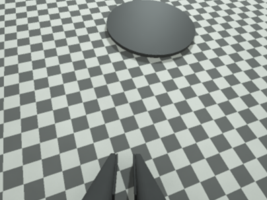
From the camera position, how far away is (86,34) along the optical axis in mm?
192

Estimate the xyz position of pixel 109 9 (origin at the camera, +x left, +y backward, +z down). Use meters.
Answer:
(0.028, -0.218, -0.105)

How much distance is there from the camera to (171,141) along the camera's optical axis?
0.459ft

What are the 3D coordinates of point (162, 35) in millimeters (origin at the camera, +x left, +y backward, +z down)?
(-29, -194, -66)

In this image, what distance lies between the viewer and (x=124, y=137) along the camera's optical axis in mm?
138

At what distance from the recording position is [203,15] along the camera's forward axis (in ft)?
0.74

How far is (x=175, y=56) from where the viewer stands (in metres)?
0.18

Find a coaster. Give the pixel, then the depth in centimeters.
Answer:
(151, 28), 19.9 centimeters

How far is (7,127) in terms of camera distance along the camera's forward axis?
134mm

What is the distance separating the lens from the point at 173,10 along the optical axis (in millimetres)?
220

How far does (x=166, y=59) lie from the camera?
182mm
